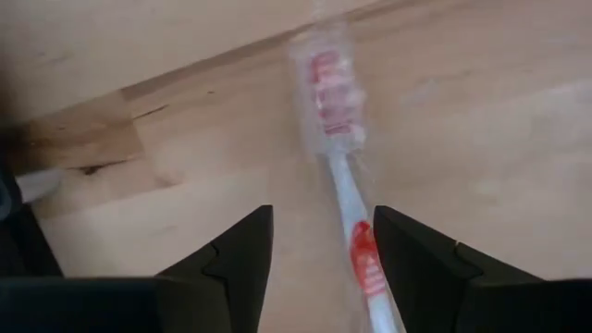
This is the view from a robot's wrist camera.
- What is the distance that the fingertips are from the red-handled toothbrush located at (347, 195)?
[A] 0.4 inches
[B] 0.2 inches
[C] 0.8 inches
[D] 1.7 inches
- C
